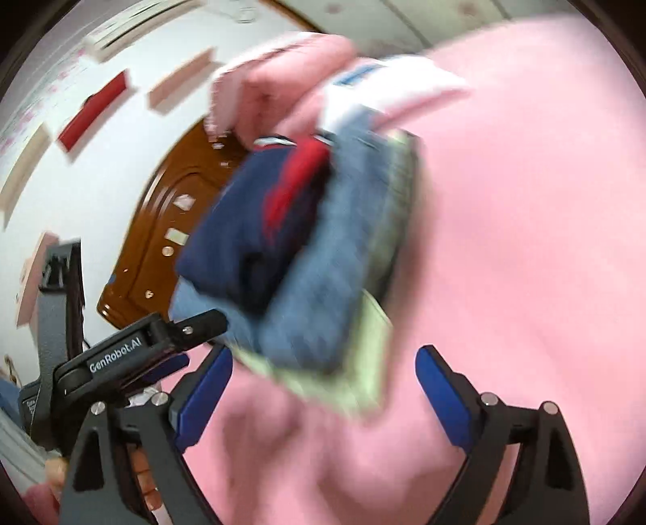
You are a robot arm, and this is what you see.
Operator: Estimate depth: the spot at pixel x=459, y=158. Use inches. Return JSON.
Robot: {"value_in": 10.4}
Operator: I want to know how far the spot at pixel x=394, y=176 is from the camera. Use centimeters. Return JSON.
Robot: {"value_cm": 20.0}
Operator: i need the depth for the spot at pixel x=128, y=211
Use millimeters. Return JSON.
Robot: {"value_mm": 815}
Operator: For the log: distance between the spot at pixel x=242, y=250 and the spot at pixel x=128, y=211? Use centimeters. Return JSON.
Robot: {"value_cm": 104.1}
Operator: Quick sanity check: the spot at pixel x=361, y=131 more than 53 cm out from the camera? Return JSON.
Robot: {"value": false}
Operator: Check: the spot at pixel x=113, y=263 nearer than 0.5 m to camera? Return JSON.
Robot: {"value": false}
